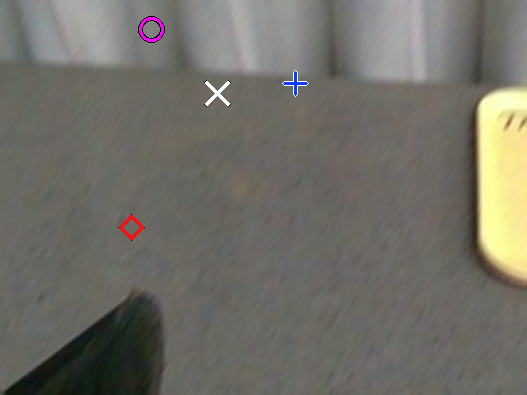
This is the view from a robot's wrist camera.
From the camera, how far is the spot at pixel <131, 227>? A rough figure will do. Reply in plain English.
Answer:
About 55 centimeters.
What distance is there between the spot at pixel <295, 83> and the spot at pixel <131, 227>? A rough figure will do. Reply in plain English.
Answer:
The distance is about 23 centimeters.
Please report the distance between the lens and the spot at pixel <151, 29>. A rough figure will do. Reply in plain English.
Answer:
Its depth is about 74 centimeters.
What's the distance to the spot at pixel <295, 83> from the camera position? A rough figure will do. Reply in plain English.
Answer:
71 centimeters.
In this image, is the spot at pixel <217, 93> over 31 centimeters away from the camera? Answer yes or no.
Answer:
Yes
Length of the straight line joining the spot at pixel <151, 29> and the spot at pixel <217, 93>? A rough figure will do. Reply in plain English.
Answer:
Around 9 centimeters, point to point.
